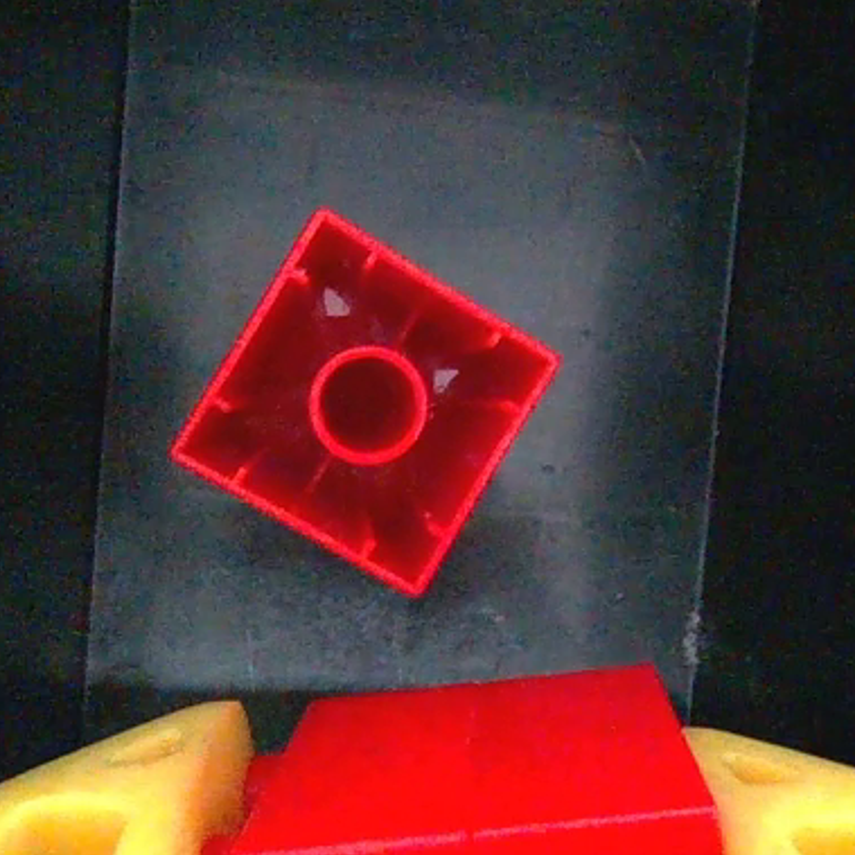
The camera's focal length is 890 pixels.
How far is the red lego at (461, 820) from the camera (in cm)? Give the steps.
Physical span ≈ 3.7 cm
Edge pixels: (244, 820), (716, 820)
Span in the image = 716 - 244 = 472 px
Depth = focal length · physical span / span in the image = 890 · 3.7 / 472 = 7.0 cm
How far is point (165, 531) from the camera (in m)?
0.135
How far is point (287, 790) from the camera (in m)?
0.074
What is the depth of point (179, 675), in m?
0.136
